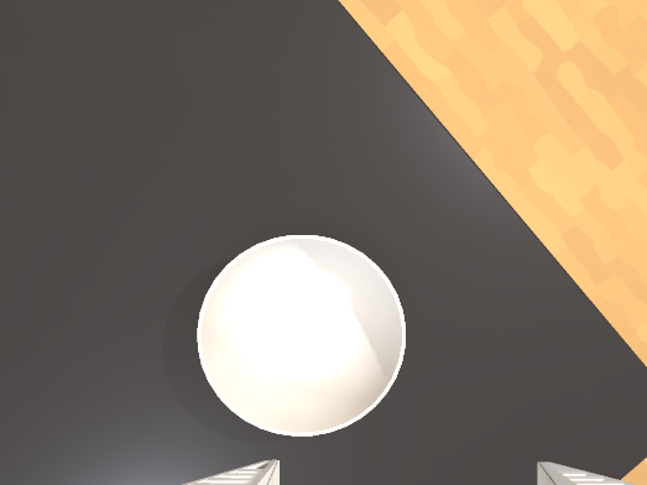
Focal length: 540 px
As far as I can tell, the surface at column 175, row 3 is 45.5 cm from the camera.
As far as I can tell, the surface at column 332, row 474 is 49.9 cm from the camera.
As far as I can tell, the bowl near column 301, row 335 is 48.1 cm from the camera.
As far as I can tell, the surface at column 360, row 15 is 130.2 cm from the camera.
As far as I can tell, the surface at column 384, row 8 is 130.0 cm from the camera.
